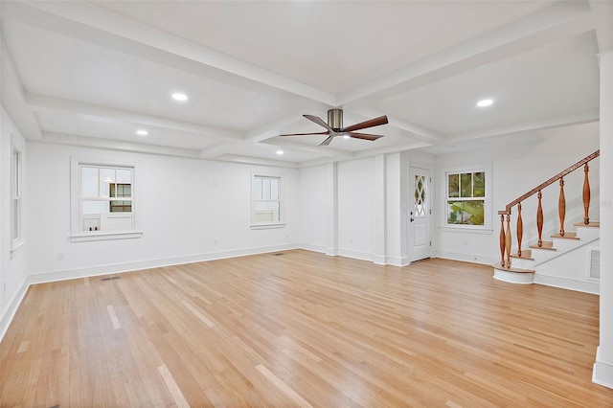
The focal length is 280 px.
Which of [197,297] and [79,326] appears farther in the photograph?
[197,297]

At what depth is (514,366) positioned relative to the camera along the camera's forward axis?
222 cm

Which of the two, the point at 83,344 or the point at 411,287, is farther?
the point at 411,287

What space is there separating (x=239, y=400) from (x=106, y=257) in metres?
4.89

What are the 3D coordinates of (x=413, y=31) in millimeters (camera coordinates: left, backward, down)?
(-790, -2090, -1279)

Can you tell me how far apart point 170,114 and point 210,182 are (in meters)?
3.02

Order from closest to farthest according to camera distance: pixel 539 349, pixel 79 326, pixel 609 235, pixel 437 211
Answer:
1. pixel 609 235
2. pixel 539 349
3. pixel 79 326
4. pixel 437 211

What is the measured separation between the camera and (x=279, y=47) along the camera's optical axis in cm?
229

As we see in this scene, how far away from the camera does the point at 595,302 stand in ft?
11.9

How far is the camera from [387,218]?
6.16 m

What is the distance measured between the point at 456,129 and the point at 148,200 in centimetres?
604

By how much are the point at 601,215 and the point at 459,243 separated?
185 inches

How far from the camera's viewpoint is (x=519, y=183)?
5.56 m

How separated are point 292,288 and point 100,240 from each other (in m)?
3.84

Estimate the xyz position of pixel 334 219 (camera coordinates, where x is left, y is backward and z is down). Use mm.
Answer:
(-734, -7336, 410)

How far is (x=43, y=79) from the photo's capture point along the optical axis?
276cm

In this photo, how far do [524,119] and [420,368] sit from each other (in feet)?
12.9

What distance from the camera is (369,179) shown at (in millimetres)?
6672

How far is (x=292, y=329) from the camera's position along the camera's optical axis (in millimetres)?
2900

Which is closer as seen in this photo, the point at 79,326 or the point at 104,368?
the point at 104,368

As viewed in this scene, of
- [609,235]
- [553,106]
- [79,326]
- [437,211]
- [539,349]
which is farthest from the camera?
[437,211]

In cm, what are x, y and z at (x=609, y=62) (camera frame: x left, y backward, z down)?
(-212, -198, -99)

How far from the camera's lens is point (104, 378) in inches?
82.7
